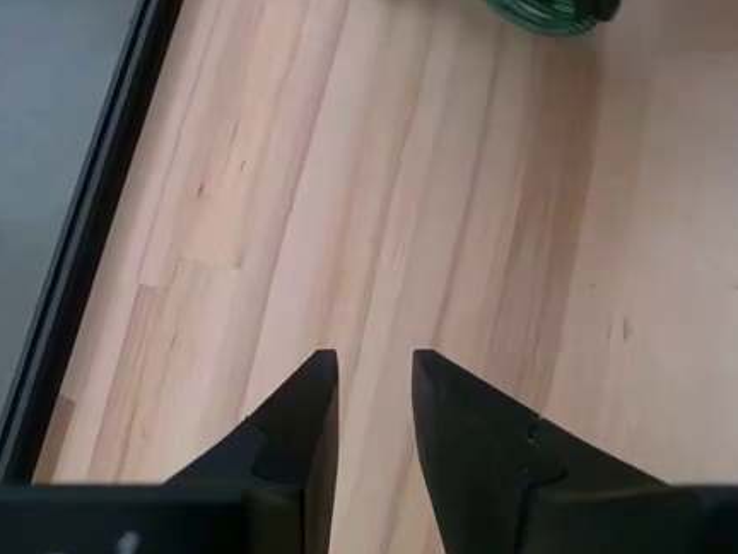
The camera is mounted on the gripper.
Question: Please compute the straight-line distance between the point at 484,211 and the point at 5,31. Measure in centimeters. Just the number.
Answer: 241.5

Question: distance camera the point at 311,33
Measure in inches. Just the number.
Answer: 12.9

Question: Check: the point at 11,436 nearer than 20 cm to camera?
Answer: No

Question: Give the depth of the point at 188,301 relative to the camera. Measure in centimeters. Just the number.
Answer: 31.0

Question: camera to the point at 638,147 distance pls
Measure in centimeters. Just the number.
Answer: 24.6

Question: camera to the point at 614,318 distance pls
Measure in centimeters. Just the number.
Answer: 23.2

